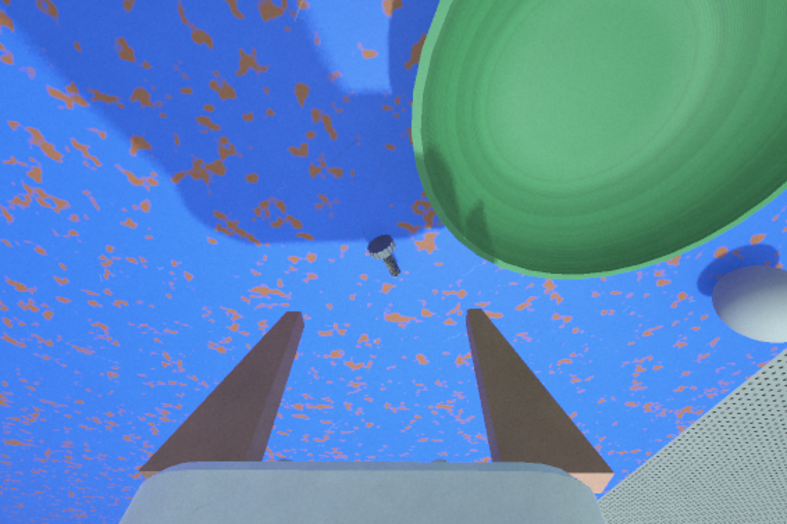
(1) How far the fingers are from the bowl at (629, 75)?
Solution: 5.3 in
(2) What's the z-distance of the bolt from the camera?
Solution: 6.5 in
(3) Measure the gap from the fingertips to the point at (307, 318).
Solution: 3.8 in
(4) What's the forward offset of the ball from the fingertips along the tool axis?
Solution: 1.0 in
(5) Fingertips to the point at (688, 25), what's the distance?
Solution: 6.1 in
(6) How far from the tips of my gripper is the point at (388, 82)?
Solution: 3.7 in
